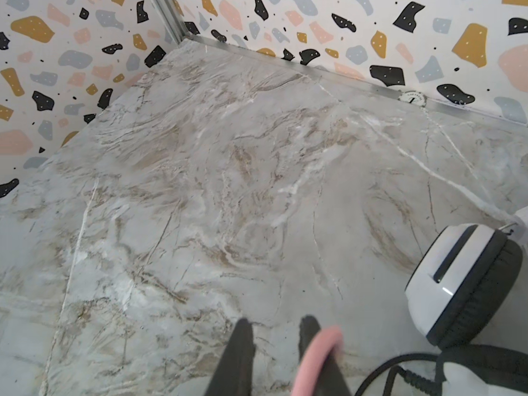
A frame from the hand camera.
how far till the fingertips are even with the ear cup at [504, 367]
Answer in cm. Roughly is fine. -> 5 centimeters
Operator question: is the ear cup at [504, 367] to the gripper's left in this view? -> no
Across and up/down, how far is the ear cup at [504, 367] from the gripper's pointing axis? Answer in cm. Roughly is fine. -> 14 centimeters to the right and 11 centimeters down
